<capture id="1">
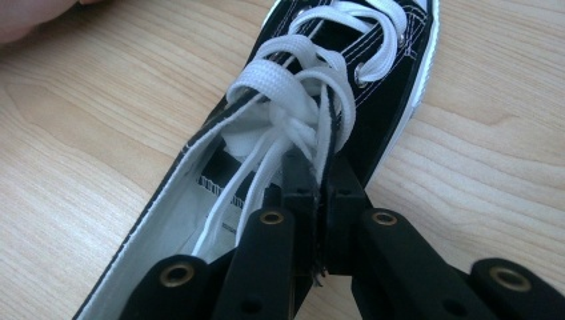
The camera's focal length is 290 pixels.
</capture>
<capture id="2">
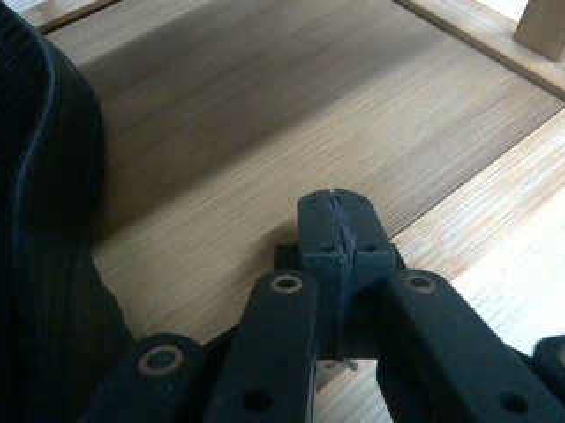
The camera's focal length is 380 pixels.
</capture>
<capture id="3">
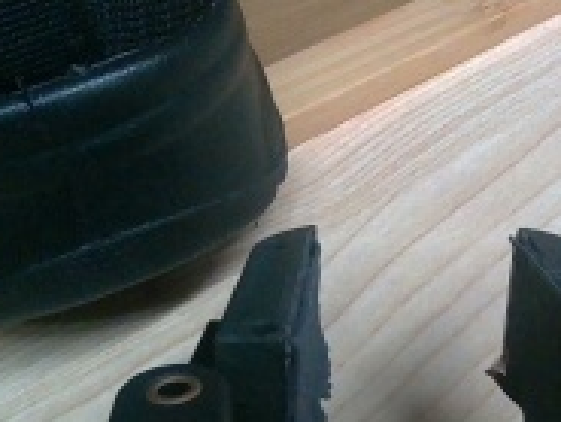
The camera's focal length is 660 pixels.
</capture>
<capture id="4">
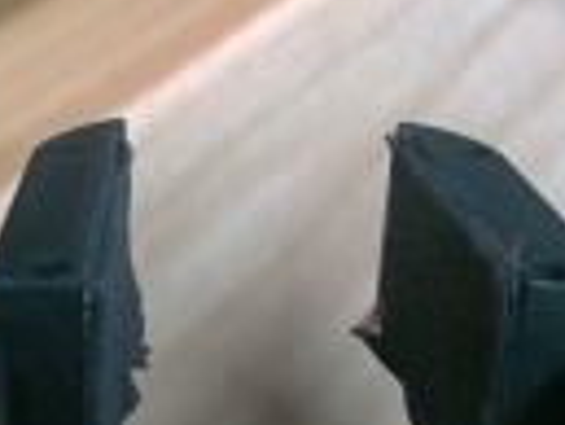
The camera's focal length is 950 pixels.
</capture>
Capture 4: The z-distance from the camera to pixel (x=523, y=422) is 7.7 cm.
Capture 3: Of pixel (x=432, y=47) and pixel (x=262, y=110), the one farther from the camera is pixel (x=432, y=47).
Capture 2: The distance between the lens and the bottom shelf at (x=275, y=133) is 15.8 cm.
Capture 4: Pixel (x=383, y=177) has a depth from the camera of 14.6 cm.
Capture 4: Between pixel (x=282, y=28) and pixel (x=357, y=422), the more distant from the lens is pixel (x=282, y=28).
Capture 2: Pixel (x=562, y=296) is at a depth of 10.2 cm.
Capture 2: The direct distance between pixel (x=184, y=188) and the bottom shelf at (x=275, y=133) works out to 4.3 cm.
